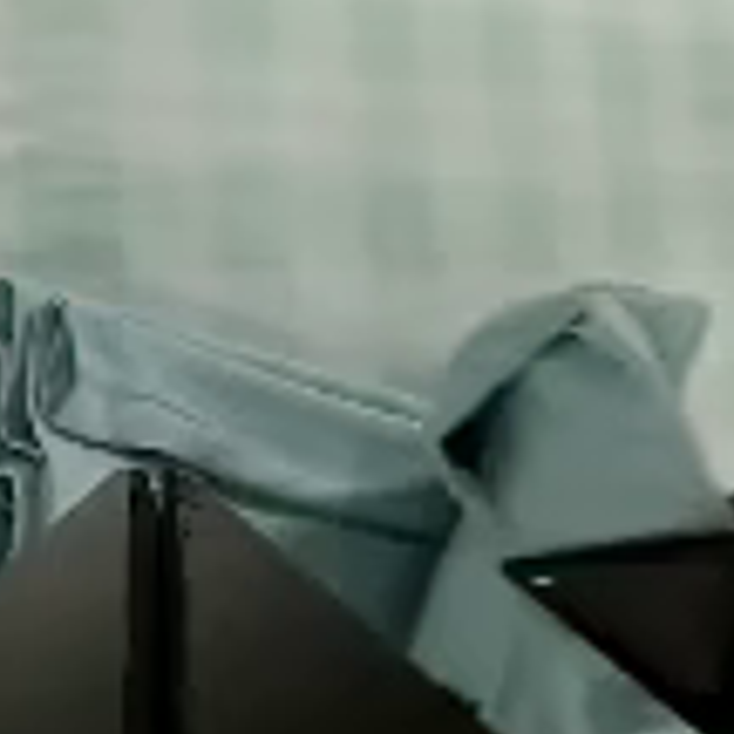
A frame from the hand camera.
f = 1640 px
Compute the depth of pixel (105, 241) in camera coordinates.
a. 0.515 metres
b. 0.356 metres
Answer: a
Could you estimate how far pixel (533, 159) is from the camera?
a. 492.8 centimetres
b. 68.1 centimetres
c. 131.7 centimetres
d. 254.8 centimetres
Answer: b
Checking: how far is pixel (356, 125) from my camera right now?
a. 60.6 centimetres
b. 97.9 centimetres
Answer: a
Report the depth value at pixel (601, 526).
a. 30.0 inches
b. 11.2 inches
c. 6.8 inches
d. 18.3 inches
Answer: d
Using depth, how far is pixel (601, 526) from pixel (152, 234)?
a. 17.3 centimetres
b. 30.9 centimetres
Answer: a
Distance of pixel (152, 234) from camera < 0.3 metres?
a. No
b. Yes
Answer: a
